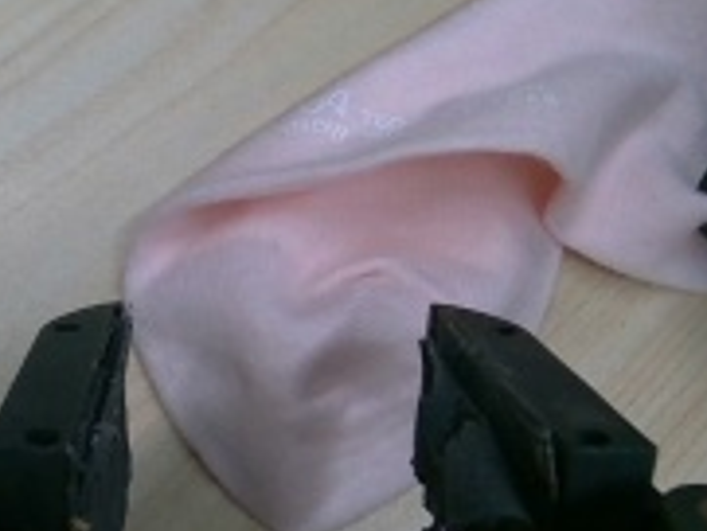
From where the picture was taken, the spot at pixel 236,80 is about 15 cm away.
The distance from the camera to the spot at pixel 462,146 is 13 cm.
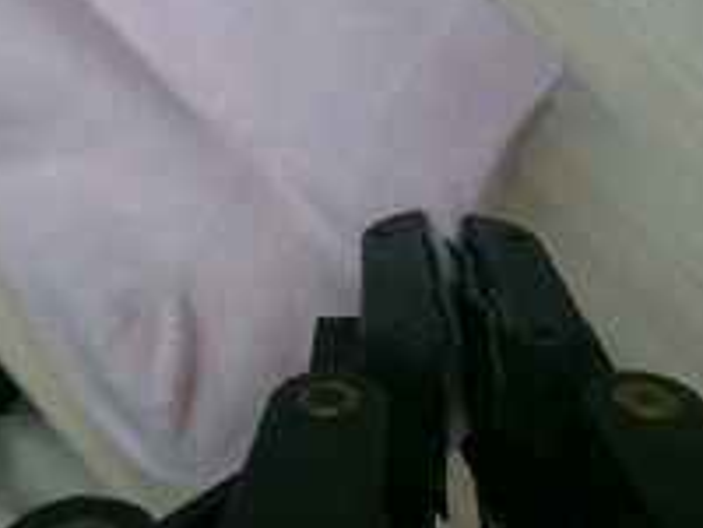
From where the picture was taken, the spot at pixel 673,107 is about 14 cm away.
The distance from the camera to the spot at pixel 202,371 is 11 cm.
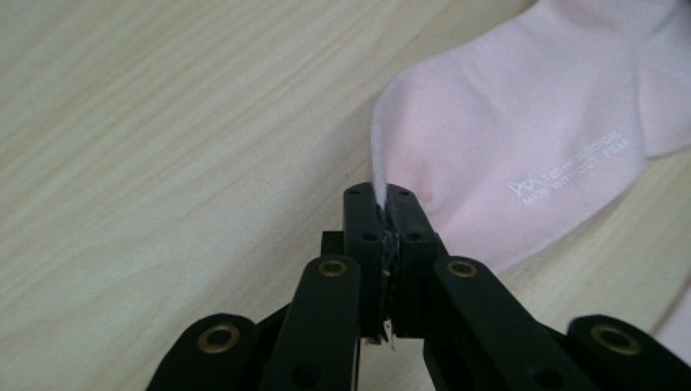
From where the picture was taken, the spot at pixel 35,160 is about 14 cm away.
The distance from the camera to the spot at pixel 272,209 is 13 cm.
